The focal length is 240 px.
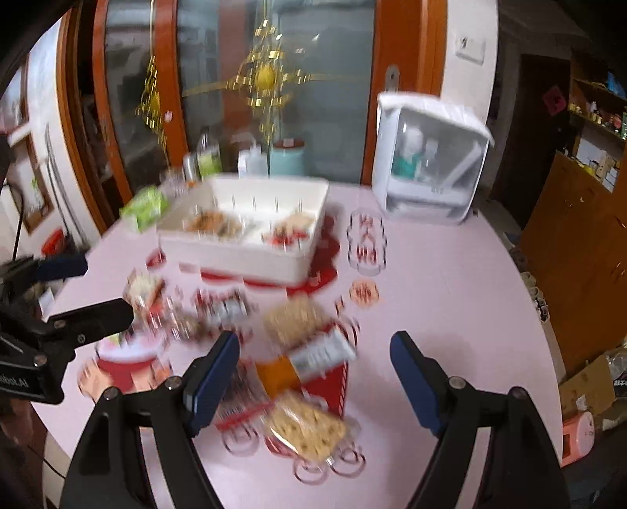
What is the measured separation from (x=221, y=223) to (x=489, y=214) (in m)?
2.80

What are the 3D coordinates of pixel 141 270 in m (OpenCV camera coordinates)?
(-0.376, 0.003, 0.423)

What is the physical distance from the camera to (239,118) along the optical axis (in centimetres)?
61.5

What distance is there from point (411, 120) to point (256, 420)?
59.4 centimetres

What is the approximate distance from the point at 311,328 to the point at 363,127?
1.919ft

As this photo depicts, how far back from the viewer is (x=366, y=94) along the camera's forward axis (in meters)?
0.53

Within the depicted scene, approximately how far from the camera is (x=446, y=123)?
0.39 m

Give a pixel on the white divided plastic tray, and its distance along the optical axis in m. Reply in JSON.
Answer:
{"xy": [251, 259], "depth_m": 0.370}

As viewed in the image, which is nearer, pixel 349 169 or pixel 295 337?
pixel 295 337

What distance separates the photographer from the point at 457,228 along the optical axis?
21.78 inches

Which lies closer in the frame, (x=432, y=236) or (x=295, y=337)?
(x=295, y=337)

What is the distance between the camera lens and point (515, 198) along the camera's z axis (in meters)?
2.10

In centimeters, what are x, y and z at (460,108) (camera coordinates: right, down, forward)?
(33.6, -37.1, 38.1)

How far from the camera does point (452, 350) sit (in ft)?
1.04

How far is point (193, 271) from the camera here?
1.394 feet

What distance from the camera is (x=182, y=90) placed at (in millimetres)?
533

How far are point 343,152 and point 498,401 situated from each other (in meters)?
0.73

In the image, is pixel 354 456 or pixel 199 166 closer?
pixel 354 456
